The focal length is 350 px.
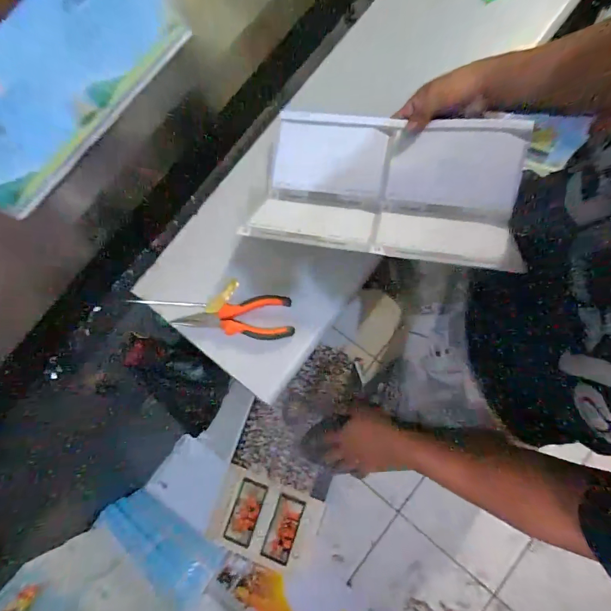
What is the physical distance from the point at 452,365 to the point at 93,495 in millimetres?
971

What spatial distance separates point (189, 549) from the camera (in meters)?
0.960

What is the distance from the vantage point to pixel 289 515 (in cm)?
102.2

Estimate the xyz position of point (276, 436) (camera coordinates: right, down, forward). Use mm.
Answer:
(-87, 398, 1062)

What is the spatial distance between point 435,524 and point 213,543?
707mm

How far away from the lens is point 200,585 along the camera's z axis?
0.925 metres

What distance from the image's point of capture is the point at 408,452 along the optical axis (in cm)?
48.9

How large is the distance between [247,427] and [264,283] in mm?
719

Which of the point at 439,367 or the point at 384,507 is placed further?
the point at 384,507

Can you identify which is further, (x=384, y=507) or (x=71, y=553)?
(x=384, y=507)

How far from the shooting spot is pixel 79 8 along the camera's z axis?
0.390 m

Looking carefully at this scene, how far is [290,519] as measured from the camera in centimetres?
102.1

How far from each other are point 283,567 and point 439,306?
924mm

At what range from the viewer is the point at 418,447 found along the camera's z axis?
0.486 meters

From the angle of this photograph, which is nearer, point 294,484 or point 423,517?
point 294,484

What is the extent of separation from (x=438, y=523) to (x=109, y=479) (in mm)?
1024

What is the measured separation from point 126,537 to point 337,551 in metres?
0.572

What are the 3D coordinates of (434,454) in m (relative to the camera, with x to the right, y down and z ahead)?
(0.174, 0.201, 0.470)

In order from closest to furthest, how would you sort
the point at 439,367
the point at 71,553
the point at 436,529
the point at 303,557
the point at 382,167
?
the point at 382,167
the point at 439,367
the point at 71,553
the point at 303,557
the point at 436,529

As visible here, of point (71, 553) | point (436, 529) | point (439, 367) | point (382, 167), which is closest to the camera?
point (382, 167)

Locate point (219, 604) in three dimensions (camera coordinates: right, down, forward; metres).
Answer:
(-0.234, 0.816, 0.953)

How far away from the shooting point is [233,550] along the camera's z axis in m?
1.000

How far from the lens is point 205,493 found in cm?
102.9
